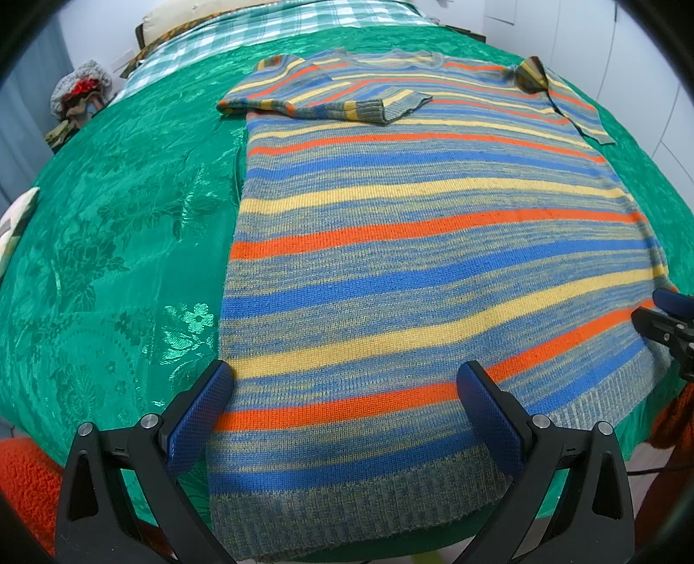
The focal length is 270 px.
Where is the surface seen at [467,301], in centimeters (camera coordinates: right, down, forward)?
(5.3, 0.6, 10.5)

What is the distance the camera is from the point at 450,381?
0.302 ft

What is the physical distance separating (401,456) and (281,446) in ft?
0.142

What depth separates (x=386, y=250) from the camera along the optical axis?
119mm

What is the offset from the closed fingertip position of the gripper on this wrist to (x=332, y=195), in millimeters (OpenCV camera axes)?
(-5, -84, 7)

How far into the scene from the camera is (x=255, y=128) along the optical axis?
18.4cm

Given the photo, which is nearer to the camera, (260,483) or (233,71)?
(260,483)

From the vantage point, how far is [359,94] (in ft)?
0.674

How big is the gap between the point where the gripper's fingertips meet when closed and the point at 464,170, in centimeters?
13.3

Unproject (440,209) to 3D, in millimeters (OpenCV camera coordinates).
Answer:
(51, -41, 130)

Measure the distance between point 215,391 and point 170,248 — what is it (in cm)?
9.8

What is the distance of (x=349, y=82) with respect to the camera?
236 millimetres

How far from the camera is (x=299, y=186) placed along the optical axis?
142mm

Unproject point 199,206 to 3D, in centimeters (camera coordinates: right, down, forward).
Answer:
(-9.3, -5.2, 15.1)

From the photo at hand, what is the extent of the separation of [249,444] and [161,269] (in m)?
0.108

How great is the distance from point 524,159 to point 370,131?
0.122m

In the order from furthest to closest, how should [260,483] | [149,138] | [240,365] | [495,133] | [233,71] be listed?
1. [233,71]
2. [149,138]
3. [495,133]
4. [240,365]
5. [260,483]

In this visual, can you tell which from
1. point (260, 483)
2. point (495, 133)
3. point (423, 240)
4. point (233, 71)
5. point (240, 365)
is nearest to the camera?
point (260, 483)

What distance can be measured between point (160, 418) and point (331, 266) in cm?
9.1

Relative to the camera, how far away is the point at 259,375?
0.096 metres

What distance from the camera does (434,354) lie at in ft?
0.316

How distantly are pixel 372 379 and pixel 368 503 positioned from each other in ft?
0.158

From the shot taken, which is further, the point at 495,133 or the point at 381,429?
the point at 495,133

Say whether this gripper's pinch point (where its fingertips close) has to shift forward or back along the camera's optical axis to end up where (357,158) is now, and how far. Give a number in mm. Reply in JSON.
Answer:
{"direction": "forward", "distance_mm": 22}

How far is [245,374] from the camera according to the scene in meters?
0.096

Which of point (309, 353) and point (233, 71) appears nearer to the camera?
point (309, 353)

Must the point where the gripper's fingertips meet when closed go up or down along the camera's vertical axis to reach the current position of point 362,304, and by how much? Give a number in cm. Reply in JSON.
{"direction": "up", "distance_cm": 2.7}
